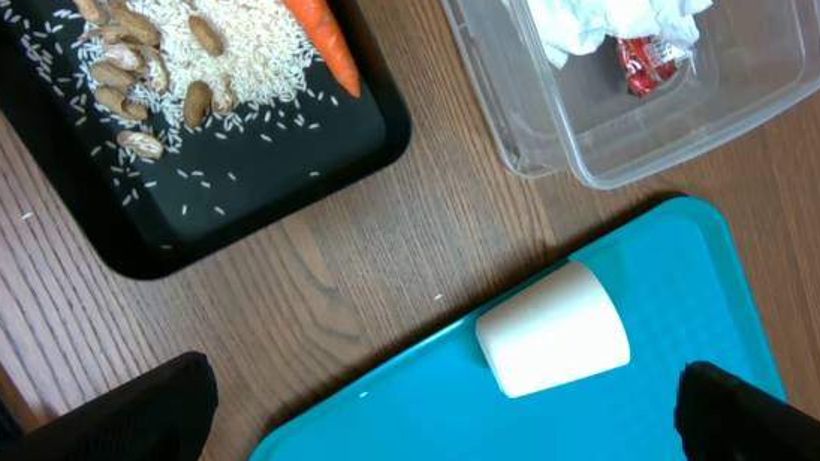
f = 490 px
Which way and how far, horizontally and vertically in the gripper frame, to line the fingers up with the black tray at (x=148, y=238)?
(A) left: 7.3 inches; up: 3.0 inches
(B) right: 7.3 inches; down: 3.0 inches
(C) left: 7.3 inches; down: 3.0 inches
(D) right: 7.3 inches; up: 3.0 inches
(C)
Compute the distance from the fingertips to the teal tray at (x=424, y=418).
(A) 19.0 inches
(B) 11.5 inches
(B)
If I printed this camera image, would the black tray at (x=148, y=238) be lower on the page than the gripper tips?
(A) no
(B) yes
(A)
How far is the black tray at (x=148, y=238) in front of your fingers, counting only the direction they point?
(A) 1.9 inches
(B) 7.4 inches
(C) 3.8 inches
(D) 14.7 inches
(B)
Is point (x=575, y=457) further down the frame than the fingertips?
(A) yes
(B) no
(A)
